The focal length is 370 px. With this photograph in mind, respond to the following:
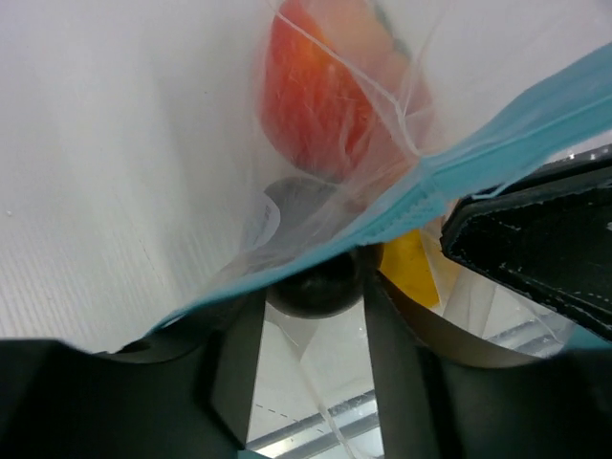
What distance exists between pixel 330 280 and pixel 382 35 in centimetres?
17.4

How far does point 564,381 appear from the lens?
0.034 meters

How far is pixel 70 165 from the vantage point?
19.4 cm

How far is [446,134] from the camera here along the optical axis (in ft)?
0.795

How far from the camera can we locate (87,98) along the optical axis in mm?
194

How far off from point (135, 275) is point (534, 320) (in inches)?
10.77

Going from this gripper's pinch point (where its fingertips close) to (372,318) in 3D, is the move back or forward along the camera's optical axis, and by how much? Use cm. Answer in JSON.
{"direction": "back", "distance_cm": 2.2}

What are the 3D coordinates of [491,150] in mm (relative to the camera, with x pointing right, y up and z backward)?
(34, 15, -69)

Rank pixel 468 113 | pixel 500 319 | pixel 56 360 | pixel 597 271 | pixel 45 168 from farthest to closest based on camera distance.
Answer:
pixel 500 319
pixel 468 113
pixel 45 168
pixel 597 271
pixel 56 360

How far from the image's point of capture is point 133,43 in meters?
0.198

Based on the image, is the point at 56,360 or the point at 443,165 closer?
the point at 56,360

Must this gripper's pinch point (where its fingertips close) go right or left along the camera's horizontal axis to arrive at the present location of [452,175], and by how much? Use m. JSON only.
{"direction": "right", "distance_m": 0.027}

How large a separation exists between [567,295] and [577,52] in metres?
0.280

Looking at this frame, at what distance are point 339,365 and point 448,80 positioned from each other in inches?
7.73

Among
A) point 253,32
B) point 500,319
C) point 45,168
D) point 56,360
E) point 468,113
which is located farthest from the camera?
point 500,319

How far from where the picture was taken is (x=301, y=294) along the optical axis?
0.130 meters

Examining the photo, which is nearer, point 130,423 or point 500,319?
point 130,423

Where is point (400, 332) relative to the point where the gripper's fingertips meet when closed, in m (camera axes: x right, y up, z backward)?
(0.020, -0.004, 0.063)

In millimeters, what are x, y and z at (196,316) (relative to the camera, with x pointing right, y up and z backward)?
(-29, -22, -96)

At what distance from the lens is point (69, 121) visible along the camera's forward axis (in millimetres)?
193

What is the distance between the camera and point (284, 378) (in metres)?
0.228

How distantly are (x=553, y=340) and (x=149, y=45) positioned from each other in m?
0.336

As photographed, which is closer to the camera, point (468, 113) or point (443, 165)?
point (443, 165)

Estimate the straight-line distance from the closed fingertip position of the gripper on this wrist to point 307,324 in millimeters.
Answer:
90

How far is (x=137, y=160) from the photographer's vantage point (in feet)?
0.661

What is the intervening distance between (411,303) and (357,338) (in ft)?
0.473

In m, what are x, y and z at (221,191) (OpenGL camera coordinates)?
(-0.051, 0.022, -0.213)
